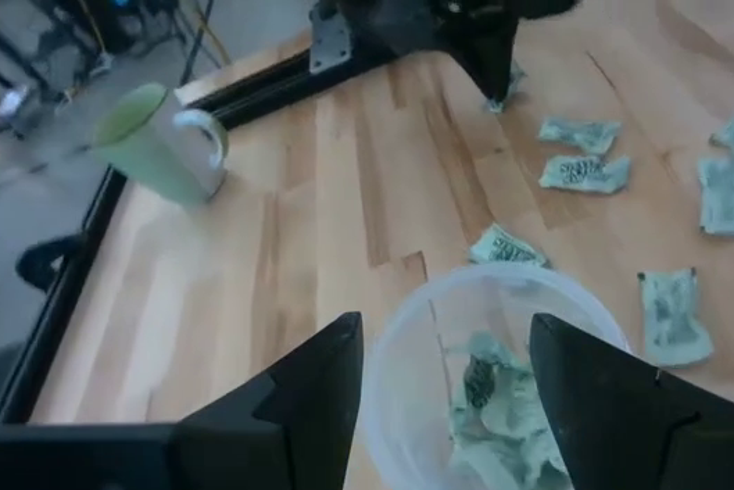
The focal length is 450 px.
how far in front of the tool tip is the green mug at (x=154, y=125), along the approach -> 0.314 m.
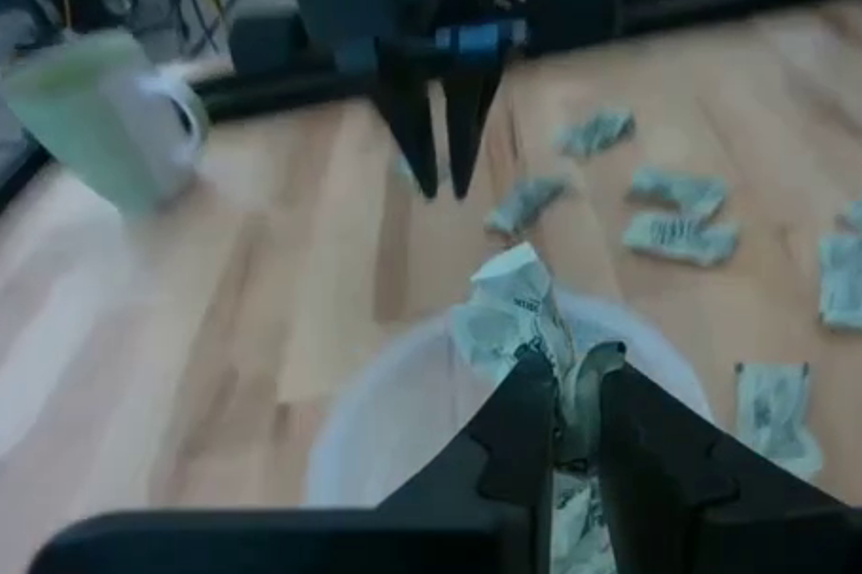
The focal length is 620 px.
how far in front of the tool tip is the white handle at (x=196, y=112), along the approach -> 0.339 m.
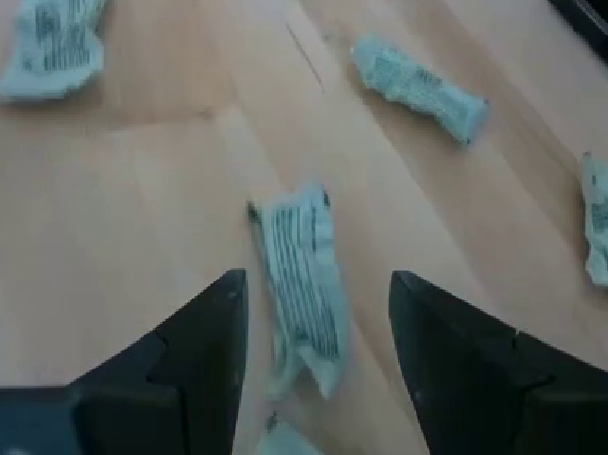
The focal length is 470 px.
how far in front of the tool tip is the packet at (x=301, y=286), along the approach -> 0.013 m.
